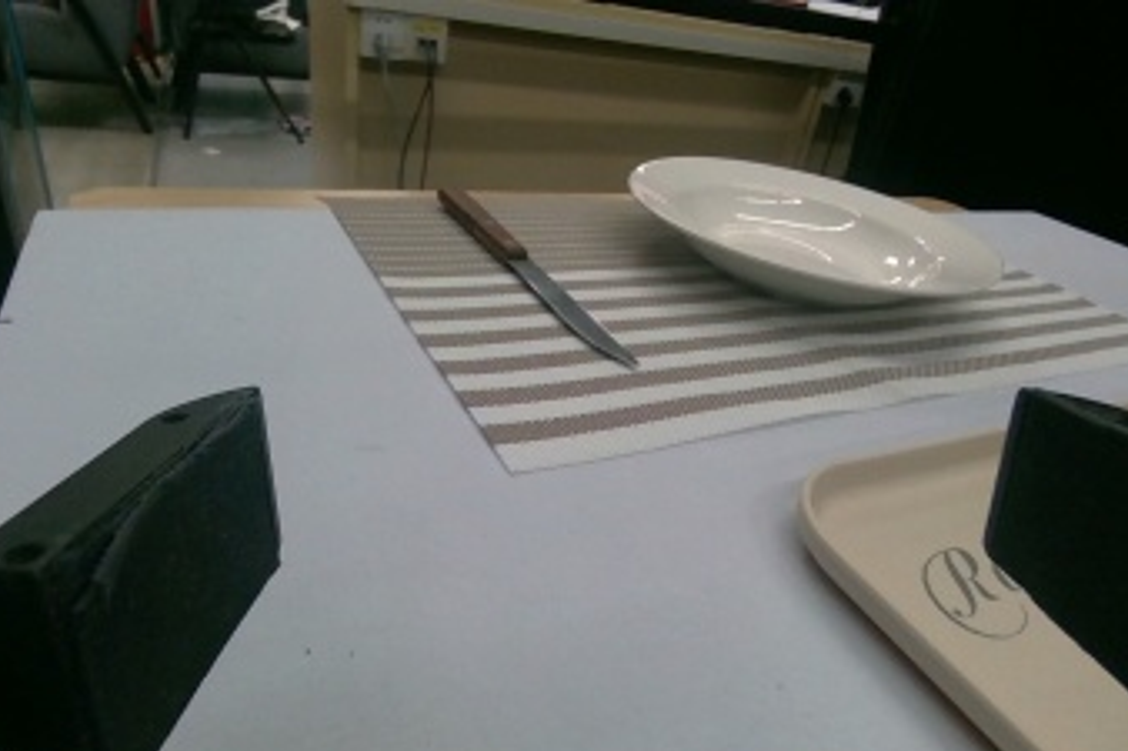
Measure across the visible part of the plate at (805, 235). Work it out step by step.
True size ≈ 19.4 cm
Edges: (633, 187), (986, 288)
Size in pixels = √((986 − 633)² + (288 − 187)²) = 367 px
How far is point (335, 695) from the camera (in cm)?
15.9
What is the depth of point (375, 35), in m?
1.43
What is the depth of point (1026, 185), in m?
1.18
